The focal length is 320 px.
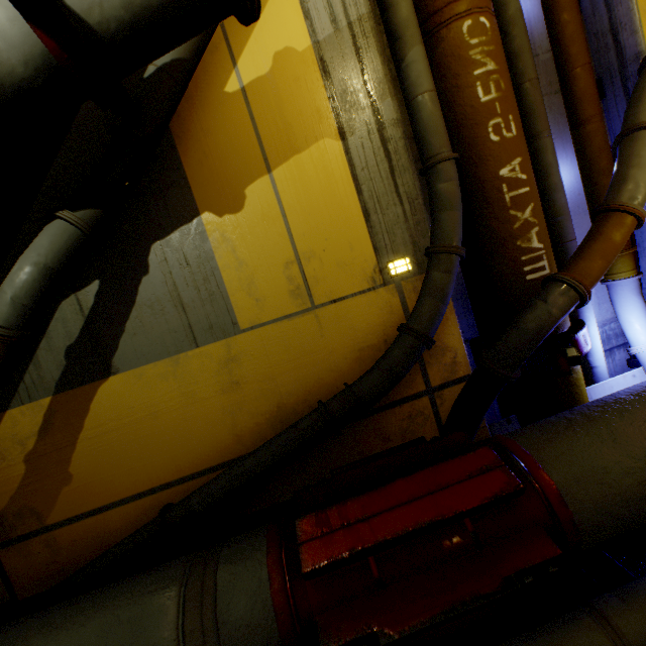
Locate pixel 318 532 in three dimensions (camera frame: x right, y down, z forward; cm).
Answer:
(-3, 118, 182)

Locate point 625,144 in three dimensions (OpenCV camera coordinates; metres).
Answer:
(2.41, -1.42, 2.58)

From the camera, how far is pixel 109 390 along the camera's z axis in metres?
2.67

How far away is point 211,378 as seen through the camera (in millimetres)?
2756

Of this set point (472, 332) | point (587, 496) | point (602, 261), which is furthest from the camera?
point (472, 332)

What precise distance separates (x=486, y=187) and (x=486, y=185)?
16 millimetres

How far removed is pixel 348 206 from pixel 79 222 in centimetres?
195

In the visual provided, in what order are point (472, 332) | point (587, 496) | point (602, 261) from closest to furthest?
point (587, 496), point (602, 261), point (472, 332)

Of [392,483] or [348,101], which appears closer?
[392,483]

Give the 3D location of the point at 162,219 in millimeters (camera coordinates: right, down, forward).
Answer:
(-1308, -841, 2625)

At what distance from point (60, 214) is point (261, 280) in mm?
1373

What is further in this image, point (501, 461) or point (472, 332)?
point (472, 332)

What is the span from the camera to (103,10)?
1454 mm

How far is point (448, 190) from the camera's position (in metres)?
2.59

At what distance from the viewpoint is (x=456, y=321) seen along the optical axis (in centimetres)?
296

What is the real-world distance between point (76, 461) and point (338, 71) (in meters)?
3.92

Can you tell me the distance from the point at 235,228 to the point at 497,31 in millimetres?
2665

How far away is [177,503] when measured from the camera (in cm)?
259

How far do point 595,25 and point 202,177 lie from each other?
13.8 ft

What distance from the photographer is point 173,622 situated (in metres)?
1.68

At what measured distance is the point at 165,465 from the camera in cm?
277

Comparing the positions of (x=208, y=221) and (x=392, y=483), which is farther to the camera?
(x=208, y=221)

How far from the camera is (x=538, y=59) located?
333cm
